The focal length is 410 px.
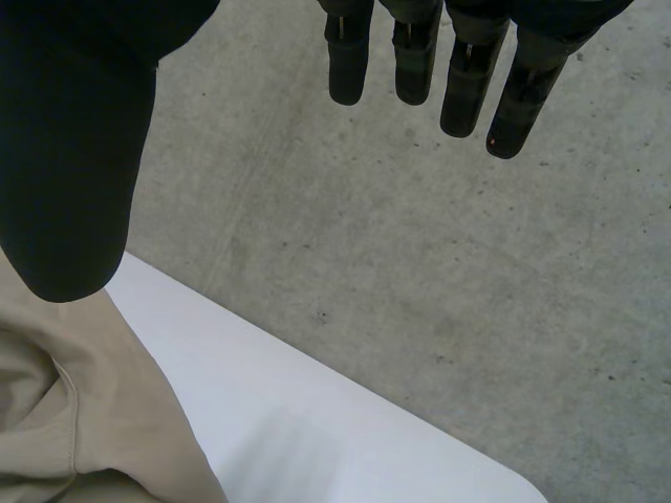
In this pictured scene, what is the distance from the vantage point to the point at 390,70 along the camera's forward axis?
0.63 meters

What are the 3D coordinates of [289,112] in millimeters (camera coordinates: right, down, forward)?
(-68, -220, 671)

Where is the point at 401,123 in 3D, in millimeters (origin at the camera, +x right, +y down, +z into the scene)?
(107, -193, 637)

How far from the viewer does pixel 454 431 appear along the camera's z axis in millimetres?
682

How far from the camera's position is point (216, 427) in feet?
1.53

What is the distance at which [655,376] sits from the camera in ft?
2.00

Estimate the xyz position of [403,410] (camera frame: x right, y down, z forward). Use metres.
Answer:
(0.119, 0.271, 0.687)

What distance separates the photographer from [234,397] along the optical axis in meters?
0.52

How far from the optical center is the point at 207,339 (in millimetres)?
613

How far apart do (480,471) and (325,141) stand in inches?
22.27

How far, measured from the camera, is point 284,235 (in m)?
0.70

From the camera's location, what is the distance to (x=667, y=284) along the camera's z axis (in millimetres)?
589

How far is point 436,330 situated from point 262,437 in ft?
1.06

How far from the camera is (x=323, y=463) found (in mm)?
508

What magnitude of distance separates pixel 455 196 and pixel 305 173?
24.1 centimetres

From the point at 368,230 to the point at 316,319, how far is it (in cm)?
17.7

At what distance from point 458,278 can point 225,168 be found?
426 millimetres

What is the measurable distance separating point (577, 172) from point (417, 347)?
0.36 metres
